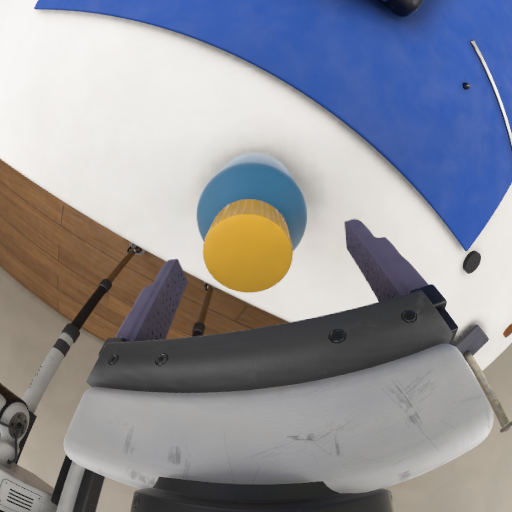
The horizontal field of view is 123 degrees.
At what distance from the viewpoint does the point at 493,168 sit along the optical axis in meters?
0.20

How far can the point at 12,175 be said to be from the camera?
892 mm

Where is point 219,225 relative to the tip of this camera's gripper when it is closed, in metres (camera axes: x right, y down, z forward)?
(-0.021, -0.013, -0.041)

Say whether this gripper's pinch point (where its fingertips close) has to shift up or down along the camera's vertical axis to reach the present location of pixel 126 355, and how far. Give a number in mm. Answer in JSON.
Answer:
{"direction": "down", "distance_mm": 35}

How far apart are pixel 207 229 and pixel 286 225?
0.05m

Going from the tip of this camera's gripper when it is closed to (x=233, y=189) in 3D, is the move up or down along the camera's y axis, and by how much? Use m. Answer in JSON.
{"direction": "up", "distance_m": 0.038}

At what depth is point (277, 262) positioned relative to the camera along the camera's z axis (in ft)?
0.40

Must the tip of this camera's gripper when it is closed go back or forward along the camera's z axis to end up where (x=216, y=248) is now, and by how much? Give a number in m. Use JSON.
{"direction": "back", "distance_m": 0.035}

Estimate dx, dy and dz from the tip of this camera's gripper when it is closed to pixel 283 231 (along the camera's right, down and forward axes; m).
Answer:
(0.010, -0.010, -0.040)

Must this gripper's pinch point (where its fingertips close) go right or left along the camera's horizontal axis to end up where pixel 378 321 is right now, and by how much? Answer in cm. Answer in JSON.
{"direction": "right", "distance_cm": 2.9}

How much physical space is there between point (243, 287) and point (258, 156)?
119 millimetres

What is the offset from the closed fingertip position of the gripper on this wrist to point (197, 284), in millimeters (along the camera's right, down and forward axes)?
(-312, 152, 1078)

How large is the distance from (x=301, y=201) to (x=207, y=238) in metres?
0.07

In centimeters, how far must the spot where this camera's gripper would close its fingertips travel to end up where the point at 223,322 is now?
128.6

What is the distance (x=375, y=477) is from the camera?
0.03m

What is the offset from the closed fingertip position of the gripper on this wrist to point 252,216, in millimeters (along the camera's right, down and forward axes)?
(-5, -16, -43)

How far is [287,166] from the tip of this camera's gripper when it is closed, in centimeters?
12.9

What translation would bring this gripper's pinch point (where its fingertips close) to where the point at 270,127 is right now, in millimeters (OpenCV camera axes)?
(11, -128, 66)

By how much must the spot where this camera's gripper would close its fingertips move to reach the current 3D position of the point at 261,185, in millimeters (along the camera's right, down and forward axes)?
(0, -40, -14)

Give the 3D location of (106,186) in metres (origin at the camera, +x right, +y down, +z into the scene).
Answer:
(-0.185, -0.086, 0.248)
